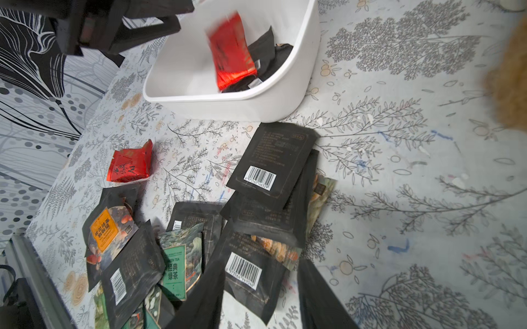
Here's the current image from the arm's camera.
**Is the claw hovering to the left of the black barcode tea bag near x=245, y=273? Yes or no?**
No.

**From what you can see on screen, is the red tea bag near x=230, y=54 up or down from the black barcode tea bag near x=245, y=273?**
Up.

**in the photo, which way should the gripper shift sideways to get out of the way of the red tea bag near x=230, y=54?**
Right.

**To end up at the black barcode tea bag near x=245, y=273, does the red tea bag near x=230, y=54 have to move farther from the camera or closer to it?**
Closer.

